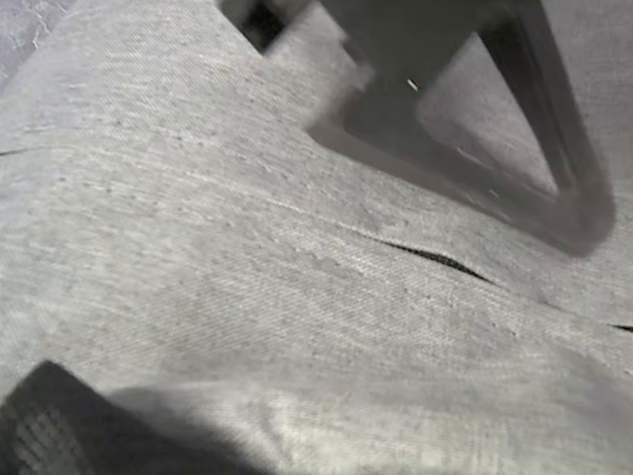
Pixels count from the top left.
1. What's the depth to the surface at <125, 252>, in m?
0.151 m
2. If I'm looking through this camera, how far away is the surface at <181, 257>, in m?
0.148 m
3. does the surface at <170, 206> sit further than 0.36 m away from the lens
Nope
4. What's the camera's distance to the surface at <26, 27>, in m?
0.314 m
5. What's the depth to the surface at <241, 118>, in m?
0.170 m
